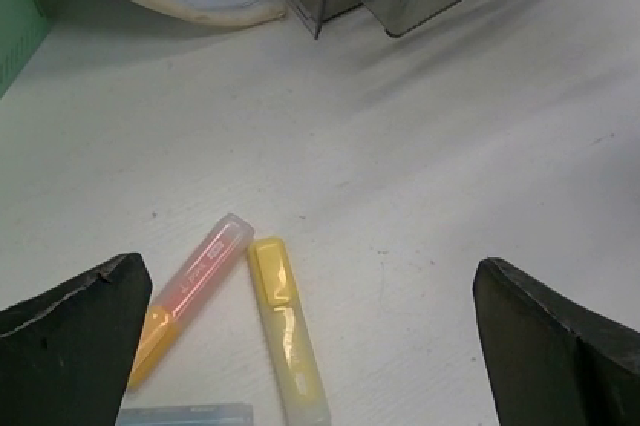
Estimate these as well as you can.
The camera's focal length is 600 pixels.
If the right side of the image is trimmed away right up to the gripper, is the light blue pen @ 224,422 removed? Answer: no
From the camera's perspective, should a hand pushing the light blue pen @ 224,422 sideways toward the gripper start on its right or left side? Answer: left
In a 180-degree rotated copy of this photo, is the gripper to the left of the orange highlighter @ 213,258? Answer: yes
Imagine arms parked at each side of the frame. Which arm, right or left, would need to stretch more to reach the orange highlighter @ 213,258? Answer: right
